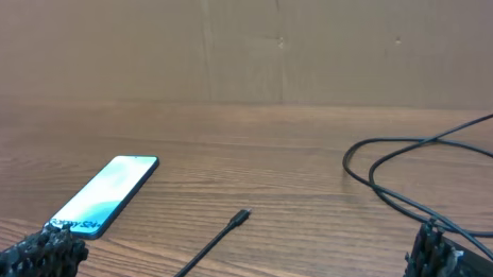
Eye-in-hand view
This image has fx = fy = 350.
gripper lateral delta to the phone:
18.4 centimeters to the left
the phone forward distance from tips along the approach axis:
25.2 centimeters
